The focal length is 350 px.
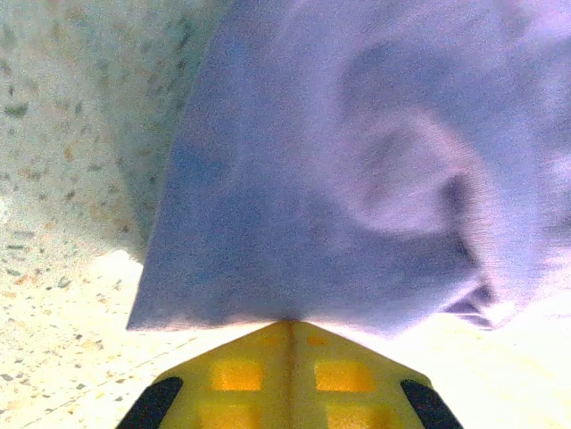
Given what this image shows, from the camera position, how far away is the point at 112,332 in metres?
0.106

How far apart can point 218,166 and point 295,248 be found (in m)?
0.037

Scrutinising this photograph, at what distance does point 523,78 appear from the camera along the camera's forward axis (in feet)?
0.383

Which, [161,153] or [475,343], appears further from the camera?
[475,343]

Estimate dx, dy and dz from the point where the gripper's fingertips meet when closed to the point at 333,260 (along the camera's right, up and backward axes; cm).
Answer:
(1.5, 1.8, -2.6)

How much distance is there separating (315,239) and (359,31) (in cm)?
6.3

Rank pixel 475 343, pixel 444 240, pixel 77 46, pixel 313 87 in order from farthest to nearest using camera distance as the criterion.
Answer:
pixel 475 343 > pixel 444 240 > pixel 313 87 > pixel 77 46

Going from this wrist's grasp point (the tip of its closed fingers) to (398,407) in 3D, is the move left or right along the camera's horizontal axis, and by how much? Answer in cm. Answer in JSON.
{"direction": "right", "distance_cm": 1.7}

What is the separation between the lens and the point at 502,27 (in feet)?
0.358

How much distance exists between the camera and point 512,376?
237 mm

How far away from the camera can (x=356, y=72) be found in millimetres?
101

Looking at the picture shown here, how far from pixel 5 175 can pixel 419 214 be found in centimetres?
12.1

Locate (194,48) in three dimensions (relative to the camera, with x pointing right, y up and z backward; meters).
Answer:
(-0.022, 0.040, -0.083)

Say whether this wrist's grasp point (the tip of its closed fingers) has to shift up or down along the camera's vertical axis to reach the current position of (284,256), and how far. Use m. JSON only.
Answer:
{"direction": "up", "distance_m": 0.021}

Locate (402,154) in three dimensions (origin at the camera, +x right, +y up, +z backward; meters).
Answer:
(0.039, 0.020, -0.114)

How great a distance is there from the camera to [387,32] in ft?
0.325

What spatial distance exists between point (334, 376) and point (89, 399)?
89 millimetres

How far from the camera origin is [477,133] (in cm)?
11.6

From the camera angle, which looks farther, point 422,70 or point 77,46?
point 422,70

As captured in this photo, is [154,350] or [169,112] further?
[154,350]

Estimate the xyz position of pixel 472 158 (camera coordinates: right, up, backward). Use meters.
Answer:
(0.064, 0.019, -0.117)

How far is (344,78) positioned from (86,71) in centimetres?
6.7

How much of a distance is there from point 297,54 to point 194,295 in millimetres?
77

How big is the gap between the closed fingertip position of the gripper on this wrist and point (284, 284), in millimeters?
25

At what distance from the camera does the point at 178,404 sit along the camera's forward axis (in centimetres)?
5.6

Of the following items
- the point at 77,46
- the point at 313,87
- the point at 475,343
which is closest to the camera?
the point at 77,46

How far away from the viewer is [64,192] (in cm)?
8.5
